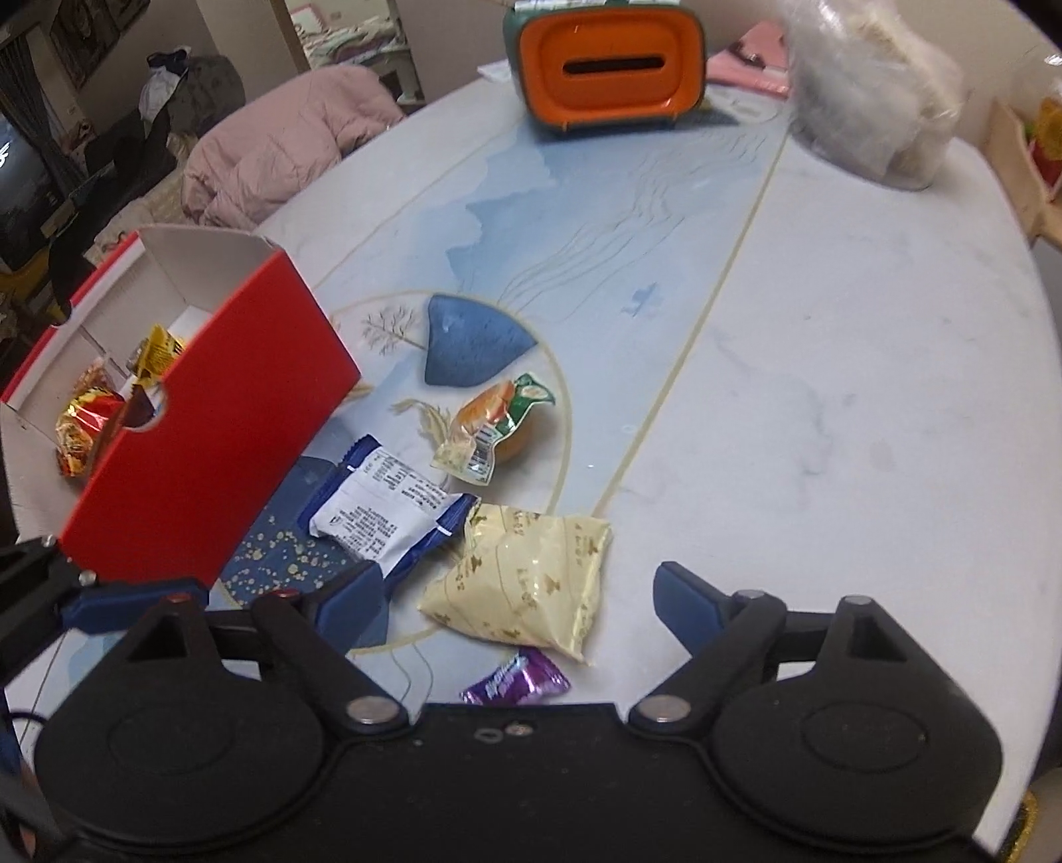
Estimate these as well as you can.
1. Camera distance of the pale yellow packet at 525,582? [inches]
7.2
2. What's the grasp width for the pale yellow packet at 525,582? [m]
0.059
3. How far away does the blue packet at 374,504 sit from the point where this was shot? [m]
0.237
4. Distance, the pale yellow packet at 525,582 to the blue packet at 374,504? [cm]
9.4
